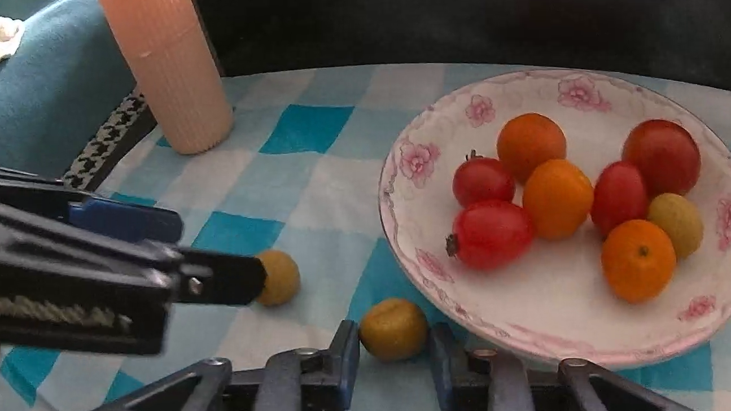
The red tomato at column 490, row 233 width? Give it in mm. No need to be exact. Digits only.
31

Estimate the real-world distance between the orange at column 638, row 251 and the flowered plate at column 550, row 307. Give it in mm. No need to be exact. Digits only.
43

